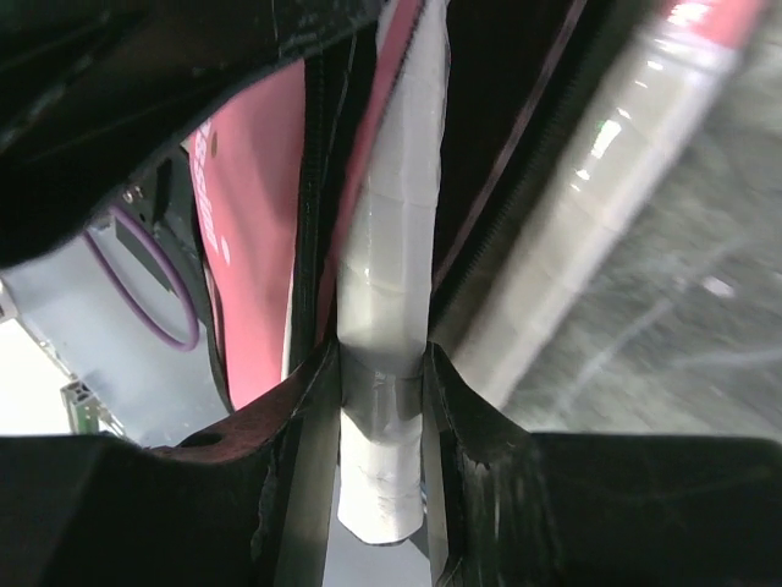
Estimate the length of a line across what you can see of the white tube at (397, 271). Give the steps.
Real size ≈ 2.4 cm
Edges: (340, 268), (431, 273)
Apparent size = sqrt((431 - 340)^2 + (273 - 268)^2) = 91 px
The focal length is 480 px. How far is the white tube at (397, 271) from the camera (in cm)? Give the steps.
Depth = focal length * real size / apparent size = 480 * 2.4 / 91 = 12.7 cm
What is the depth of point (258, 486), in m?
0.058
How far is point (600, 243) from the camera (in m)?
0.139
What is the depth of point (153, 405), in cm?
50.9
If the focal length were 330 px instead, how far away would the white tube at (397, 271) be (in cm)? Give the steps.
Depth = focal length * real size / apparent size = 330 * 2.4 / 91 = 8.7 cm
